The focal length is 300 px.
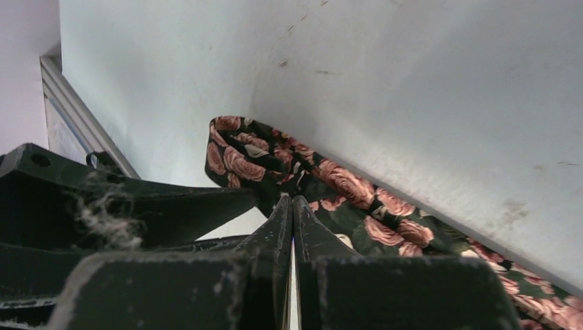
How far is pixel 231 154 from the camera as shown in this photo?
194mm

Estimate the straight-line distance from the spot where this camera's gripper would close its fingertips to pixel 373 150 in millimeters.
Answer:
59

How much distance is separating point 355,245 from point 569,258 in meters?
0.101

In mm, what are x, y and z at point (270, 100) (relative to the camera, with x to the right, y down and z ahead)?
(-17, -46, 210)

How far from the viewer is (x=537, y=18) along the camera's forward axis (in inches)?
4.53

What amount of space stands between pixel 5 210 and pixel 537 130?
0.229 m

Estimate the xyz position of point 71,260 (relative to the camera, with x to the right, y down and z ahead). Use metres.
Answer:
(-0.089, 0.038, 0.117)

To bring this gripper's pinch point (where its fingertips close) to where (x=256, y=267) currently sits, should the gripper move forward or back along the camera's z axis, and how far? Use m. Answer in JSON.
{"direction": "back", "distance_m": 0.110}

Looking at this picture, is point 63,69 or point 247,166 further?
point 63,69

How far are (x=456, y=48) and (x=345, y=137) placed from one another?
74 millimetres

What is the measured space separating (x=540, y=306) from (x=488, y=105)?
0.095 m

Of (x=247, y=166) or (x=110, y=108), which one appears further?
(x=110, y=108)

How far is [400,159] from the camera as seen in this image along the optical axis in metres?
0.165

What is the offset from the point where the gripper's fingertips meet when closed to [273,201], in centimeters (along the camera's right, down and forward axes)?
(-1.2, 0.5, 3.8)

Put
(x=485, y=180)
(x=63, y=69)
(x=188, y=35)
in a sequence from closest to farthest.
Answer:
(x=485, y=180) → (x=188, y=35) → (x=63, y=69)

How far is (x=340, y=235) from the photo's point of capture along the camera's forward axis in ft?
0.623

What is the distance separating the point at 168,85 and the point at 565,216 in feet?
0.979

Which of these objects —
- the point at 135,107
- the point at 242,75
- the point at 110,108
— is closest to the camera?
the point at 242,75

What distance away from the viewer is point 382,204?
0.174m

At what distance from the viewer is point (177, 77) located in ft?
0.880

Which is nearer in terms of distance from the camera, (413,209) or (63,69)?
(413,209)

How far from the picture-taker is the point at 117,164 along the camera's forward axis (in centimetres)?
38.9

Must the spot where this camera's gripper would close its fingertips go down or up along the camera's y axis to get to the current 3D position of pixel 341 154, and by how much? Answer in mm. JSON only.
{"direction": "up", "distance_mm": 25}

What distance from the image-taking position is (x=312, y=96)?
0.616 feet

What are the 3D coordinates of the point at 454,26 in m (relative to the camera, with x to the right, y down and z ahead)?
(0.072, -0.063, 0.132)

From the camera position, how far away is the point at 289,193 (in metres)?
0.194

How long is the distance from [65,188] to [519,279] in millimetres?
217
